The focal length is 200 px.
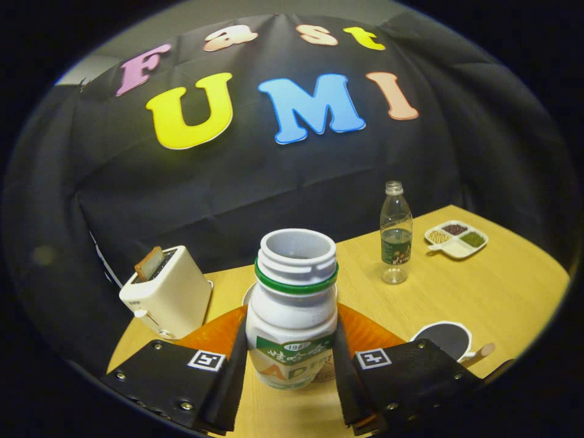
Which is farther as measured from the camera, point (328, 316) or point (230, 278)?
point (230, 278)

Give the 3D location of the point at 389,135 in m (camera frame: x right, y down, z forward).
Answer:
(0.395, -0.396, 0.679)

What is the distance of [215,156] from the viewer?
565 mm

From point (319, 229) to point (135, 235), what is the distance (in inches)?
26.77

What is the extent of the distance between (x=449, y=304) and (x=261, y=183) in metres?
0.626

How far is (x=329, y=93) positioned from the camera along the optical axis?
585 mm

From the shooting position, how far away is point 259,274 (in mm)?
92

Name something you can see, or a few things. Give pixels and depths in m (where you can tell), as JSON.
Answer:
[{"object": "cream toaster", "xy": [166, 298], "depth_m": 0.280}, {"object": "white juice bottle", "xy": [294, 316], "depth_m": 0.088}, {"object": "white cup", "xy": [441, 337], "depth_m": 0.158}, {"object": "orange coaster", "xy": [370, 334], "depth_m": 0.089}, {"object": "clear plastic bottle", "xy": [395, 234]}, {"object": "wooden table", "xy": [494, 292]}]

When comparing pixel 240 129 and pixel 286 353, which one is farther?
pixel 240 129

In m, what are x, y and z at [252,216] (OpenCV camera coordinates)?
(-0.128, -0.009, 0.644)

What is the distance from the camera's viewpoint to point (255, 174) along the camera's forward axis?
2.008ft

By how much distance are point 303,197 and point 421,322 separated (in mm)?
543

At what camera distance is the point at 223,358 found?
63 mm

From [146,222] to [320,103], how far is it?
771 millimetres

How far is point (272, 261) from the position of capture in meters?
0.088

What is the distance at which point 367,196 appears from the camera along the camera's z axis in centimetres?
72.3

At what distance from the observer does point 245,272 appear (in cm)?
57.3

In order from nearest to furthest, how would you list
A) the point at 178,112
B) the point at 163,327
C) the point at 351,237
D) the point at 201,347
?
the point at 201,347, the point at 163,327, the point at 178,112, the point at 351,237
